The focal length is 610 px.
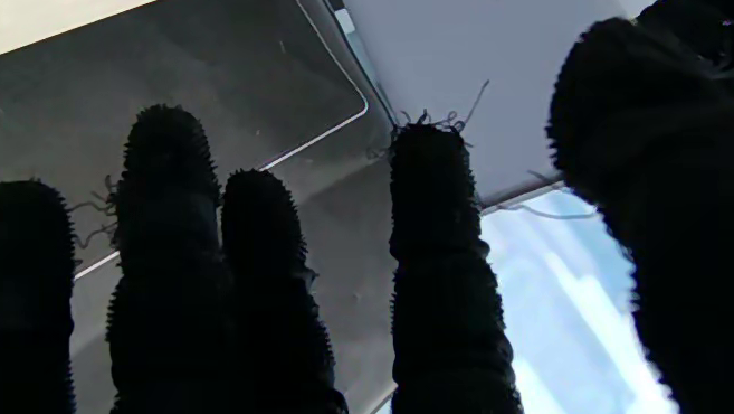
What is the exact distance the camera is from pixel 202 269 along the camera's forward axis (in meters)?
0.114

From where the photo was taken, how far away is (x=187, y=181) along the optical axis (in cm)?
12.4

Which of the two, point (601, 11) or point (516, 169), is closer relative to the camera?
point (601, 11)

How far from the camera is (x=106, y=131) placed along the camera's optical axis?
1.520 feet

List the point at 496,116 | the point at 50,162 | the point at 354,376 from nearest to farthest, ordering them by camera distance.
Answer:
the point at 496,116
the point at 50,162
the point at 354,376

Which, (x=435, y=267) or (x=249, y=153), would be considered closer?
(x=435, y=267)

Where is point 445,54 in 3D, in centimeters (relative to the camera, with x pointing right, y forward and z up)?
(5.2, 40.6, 10.3)

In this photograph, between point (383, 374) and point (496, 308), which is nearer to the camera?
point (496, 308)

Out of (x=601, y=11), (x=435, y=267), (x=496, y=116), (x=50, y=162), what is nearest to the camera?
(x=435, y=267)

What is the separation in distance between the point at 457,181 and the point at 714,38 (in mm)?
123

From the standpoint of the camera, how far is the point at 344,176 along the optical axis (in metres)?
0.555

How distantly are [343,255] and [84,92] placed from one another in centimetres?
24.9

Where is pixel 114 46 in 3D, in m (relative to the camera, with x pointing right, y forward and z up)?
(-0.206, 0.478, 0.130)

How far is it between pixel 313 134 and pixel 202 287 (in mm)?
446

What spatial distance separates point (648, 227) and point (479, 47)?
1.130 ft

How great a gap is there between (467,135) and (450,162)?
28.8 centimetres

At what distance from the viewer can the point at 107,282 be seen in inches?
17.26

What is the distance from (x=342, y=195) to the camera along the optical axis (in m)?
0.549

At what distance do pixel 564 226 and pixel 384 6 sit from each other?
1.194 feet

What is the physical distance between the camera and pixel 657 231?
65 mm

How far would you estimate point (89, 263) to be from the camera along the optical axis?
0.439 m

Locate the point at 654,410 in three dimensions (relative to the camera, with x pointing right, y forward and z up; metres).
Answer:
(0.288, 0.645, -0.202)

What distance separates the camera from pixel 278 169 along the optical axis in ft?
1.716
